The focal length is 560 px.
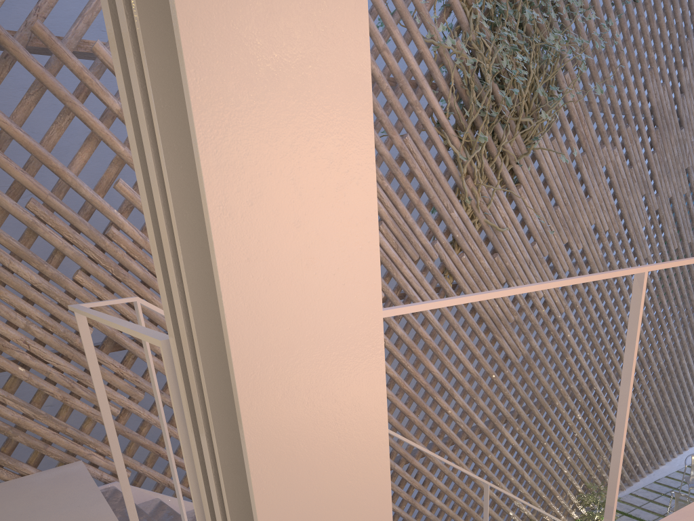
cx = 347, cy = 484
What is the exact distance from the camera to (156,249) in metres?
0.51

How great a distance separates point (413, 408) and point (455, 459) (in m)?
1.70

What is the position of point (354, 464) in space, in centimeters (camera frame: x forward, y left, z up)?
(54, -1, 2)

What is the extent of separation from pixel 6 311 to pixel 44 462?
74.1 inches

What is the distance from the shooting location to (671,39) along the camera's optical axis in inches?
121

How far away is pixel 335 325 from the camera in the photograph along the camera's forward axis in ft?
1.58

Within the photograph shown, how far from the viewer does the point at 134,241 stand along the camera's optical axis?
1.64 meters

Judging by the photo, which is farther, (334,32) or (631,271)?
(631,271)

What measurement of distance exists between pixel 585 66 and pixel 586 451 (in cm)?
216

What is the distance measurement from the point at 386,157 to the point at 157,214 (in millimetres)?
1926

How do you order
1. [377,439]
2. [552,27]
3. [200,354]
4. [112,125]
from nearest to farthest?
1. [200,354]
2. [377,439]
3. [552,27]
4. [112,125]

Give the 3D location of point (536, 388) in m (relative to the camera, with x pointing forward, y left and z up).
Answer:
(3.15, -1.07, 0.54)

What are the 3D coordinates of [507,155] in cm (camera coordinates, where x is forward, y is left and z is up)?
(251, -72, 148)

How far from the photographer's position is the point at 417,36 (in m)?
2.04

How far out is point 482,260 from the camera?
2.58 metres

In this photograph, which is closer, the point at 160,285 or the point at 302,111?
the point at 302,111

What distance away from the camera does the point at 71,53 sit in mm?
1416

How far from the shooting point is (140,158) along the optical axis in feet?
1.58

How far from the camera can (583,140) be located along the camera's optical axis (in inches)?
111

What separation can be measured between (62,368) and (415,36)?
174 cm

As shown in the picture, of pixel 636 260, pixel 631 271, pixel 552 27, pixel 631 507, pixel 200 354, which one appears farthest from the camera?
pixel 631 507

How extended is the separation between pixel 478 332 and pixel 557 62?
1.20m

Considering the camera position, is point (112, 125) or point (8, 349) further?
point (112, 125)
